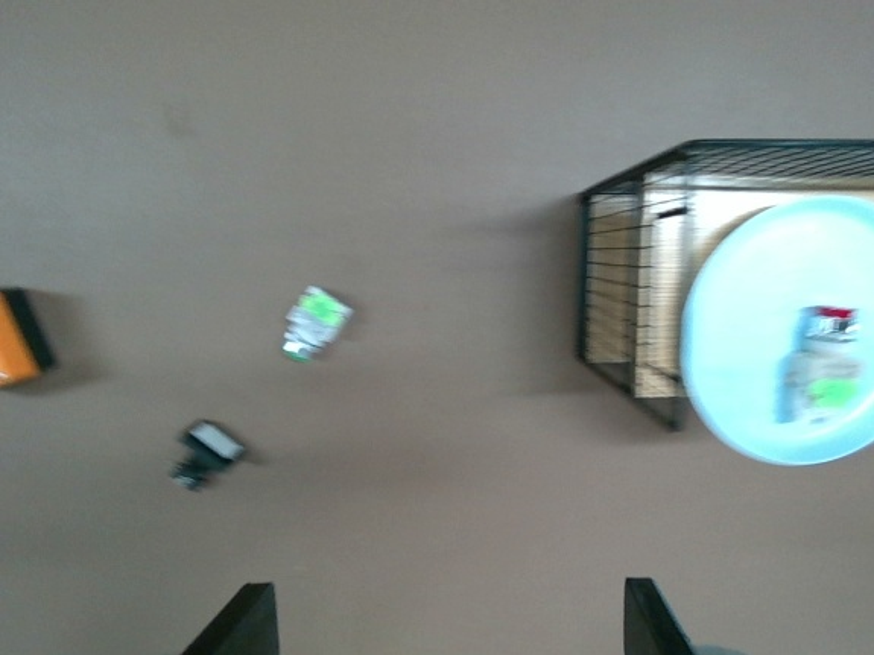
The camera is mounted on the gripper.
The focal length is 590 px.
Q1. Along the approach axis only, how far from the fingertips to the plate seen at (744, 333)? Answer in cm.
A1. 25.0

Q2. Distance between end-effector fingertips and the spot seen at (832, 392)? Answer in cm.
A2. 36.0

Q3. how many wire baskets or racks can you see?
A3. There is one black wire rack.

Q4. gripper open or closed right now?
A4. Open

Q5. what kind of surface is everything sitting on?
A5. A plain grey-brown surface

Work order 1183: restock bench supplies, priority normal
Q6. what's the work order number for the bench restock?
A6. The work order number is 1183.

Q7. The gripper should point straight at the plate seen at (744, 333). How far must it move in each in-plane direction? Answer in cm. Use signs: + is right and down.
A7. [18.5, -6.7]

